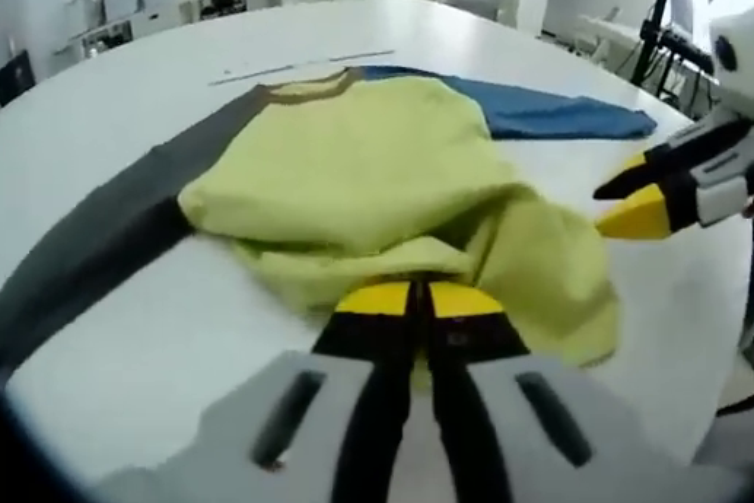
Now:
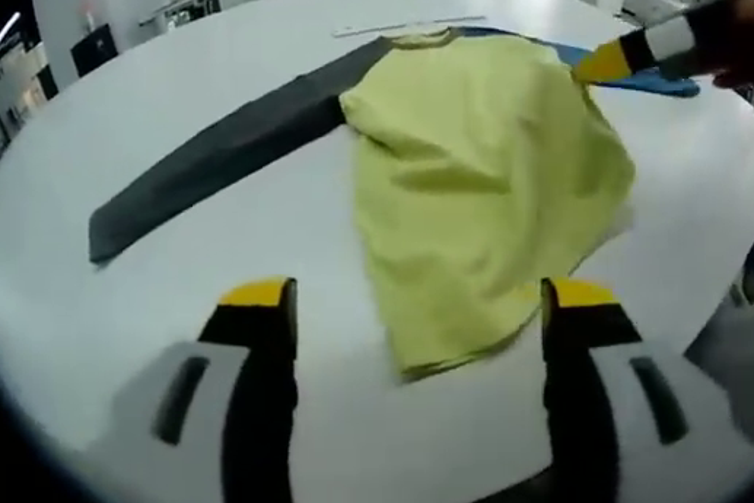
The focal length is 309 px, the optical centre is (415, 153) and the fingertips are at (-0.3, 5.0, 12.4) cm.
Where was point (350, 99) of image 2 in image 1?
[196, 196]
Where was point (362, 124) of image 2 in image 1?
[218, 224]
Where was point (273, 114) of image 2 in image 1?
[117, 212]
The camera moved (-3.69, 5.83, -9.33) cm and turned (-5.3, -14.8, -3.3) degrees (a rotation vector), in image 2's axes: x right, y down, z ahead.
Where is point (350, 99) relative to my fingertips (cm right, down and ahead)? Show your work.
Match in image 1: (196, 196)
Lens distortion: too large to triangulate
Depth by eye: about 28.9 cm
Right of the camera: about -6.3 cm
Down from the camera: about -5.1 cm
From the fingertips = (right, down, depth) - fingertips = (-6.3, -5.1, 28.9) - (-0.3, 5.0, 12.4) = (-6.0, -10.1, 16.5) cm
Between the fingers? no
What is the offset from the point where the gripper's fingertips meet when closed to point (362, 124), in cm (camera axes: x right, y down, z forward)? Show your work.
Match in image 1: (218, 224)
Lens distortion: too large to triangulate
Depth by eye: about 27.5 cm
Right of the camera = (x - centre x) * depth / focal length = (362 - 415) * 27.5 / 309 = -4.7 cm
Down from the camera = (y - centre y) * depth / focal length = (124 - 153) * 27.5 / 309 = -2.6 cm
From the fingertips = (right, down, depth) - fingertips = (-4.7, -2.6, 27.5) - (-0.3, 5.0, 12.4) = (-4.4, -7.6, 15.1) cm
Between the fingers? no
